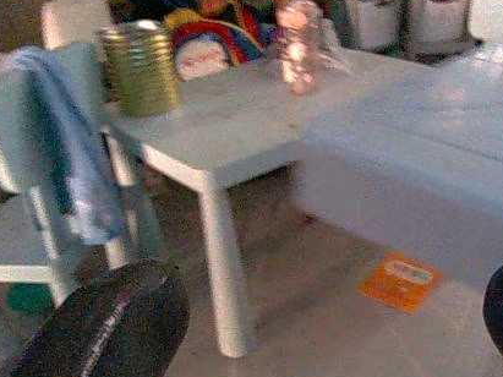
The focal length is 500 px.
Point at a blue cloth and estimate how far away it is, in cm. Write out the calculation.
Pixel: (83, 173)
Opposite edges: (30, 47), (107, 240)
Apparent size = sqrt((107 - 30)**2 + (240 - 47)**2) = 208 px
Actual size ~ 34.5 cm
Distance = focal length * actual size / apparent size = 500 * 34.5 / 208 = 82.9 cm
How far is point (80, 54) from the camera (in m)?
0.964
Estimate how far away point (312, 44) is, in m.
1.031
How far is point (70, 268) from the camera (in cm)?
94.7
